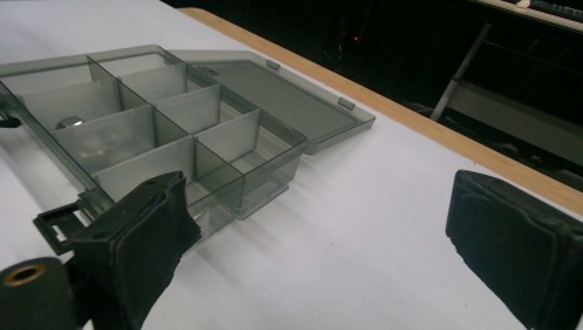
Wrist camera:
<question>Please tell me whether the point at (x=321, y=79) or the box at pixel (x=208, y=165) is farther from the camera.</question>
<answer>the point at (x=321, y=79)</answer>
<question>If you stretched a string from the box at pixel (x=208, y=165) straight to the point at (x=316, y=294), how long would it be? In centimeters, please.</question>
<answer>about 10.6 cm</answer>
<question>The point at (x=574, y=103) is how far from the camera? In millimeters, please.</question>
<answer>about 1326 mm</answer>
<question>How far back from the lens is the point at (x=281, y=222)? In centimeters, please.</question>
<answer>about 21.1 cm</answer>
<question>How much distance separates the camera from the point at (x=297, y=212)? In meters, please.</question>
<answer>about 0.221 m</answer>
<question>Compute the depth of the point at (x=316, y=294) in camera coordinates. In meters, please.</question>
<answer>about 0.175 m</answer>
